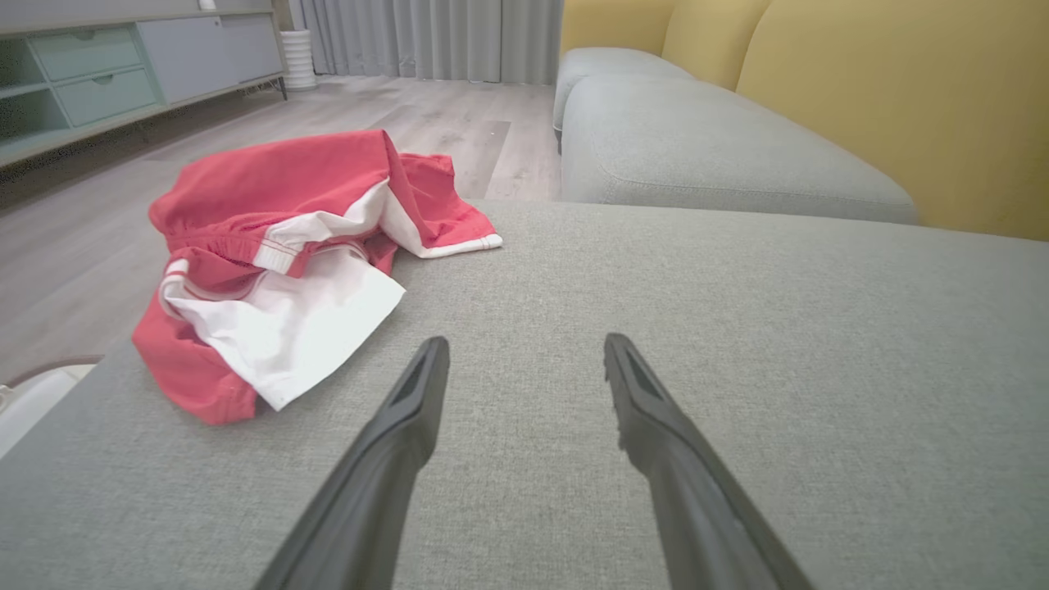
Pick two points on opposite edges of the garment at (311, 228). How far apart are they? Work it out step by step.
True size ≈ 25.5 cm
Opposite edges: (142, 357), (411, 154)
Size in pixels = sqrt((411 - 142)^2 + (357 - 154)^2) = 337 px
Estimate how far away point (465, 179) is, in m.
1.54
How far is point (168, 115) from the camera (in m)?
2.18
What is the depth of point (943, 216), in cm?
63.6
